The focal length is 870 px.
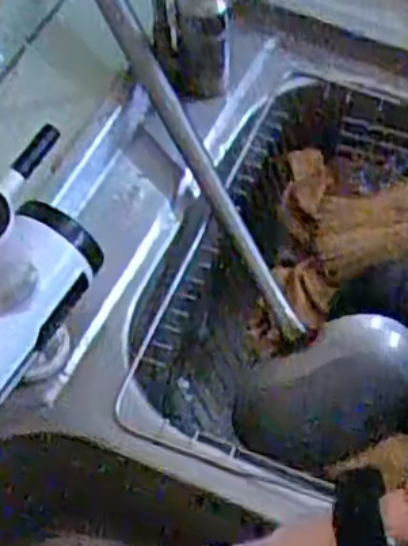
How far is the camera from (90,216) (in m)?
0.595

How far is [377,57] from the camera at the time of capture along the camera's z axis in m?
0.649

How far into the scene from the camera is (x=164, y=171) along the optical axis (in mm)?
628

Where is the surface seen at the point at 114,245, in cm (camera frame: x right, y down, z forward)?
(-6.0, -1.8, 60.0)

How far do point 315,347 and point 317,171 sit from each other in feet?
0.495

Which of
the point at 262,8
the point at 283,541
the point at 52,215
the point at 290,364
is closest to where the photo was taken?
the point at 283,541

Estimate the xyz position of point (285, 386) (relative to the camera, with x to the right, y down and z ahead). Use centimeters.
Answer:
(5.5, 7.7, 58.2)

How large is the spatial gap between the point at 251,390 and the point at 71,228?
0.558ft

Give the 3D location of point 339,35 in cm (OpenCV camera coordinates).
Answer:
(10.1, -17.5, 65.5)

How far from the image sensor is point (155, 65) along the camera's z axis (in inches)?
24.00

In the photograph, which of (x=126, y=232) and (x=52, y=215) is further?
(x=126, y=232)

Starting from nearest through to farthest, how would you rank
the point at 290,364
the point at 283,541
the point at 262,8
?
the point at 283,541 → the point at 290,364 → the point at 262,8

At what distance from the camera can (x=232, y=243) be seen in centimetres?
58.0

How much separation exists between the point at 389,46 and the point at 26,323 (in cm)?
35.0

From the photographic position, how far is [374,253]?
63.3cm

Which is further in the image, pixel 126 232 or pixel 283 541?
pixel 126 232

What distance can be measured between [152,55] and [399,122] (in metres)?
0.185

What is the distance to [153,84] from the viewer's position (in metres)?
0.616

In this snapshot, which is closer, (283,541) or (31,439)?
(283,541)

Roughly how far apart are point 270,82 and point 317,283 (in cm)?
15.5

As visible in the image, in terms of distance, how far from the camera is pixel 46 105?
0.626 meters

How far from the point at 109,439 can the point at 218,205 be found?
168 millimetres

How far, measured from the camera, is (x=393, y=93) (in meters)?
0.643
